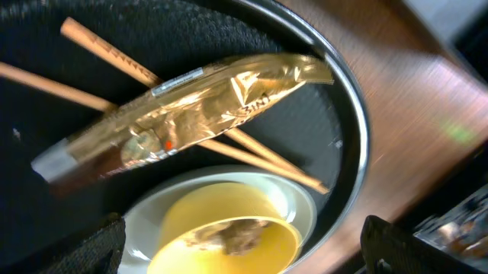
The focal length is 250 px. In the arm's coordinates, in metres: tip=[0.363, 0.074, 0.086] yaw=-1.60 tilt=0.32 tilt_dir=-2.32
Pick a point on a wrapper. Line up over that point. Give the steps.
Wrapper: pixel (200, 103)
Where the gripper would land: (216, 132)
Error right in the image ≈ -0.007 m
Error up in the image ≈ 0.019 m
Image right, in the arm's axes = (cos(yaw), sin(yaw)) = (cos(-1.60), sin(-1.60)) = (-0.029, -1.000)
Image up, in the arm's axes = (-sin(yaw), cos(yaw)) = (1.000, -0.029)
Move = error right × image right + error up × image up = -0.007 × (-0.029, -1.000) + 0.019 × (1.000, -0.029) = (0.019, 0.006) m
Goal = tip + move = (0.363, 0.074) + (0.019, 0.006) = (0.382, 0.080) m
Length of the move = √(0.019² + 0.006²) = 0.01992 m
Lined up to begin with (within 0.02 m)? 0.01992 < 0.02, so yes
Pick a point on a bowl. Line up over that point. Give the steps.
Bowl: pixel (224, 202)
Where the gripper would land: (216, 132)
Error right in the image ≈ 0.002 m
Error up in the image ≈ -0.057 m
Image right, in the arm's axes = (cos(yaw), sin(yaw)) = (cos(-1.60), sin(-1.60)) = (-0.029, -1.000)
Image up, in the arm's axes = (-sin(yaw), cos(yaw)) = (1.000, -0.029)
Move = error right × image right + error up × image up = 0.002 × (-0.029, -1.000) + (-0.057) × (1.000, -0.029) = (-0.057, 0.000) m
Goal = tip + move = (0.363, 0.074) + (-0.057, 0.000) = (0.306, 0.074) m
Length of the move = √((-0.057)² + 0.000²) = 0.057 m
Lined up to begin with (within 0.02 m)? 0.057 ≥ 0.02, so no
